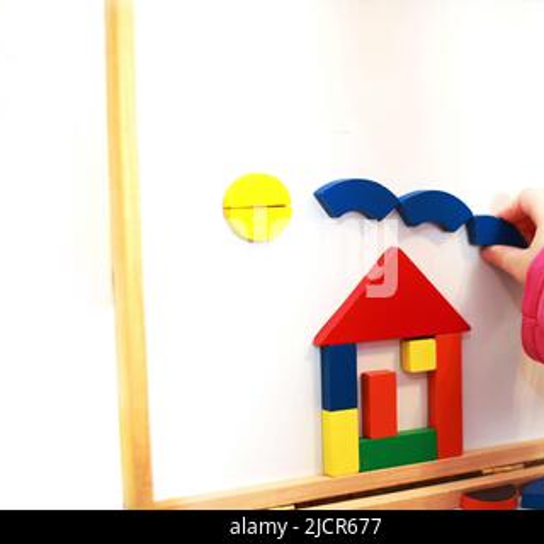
Prompt: Estimate the real-world distance between the wooden toy block at 391,306 and the blue wave magnet at 356,198.
Response: Around 8.0 cm

Prompt: How long is the blue wave magnet at 356,198 please?
Response: Around 5.7 cm

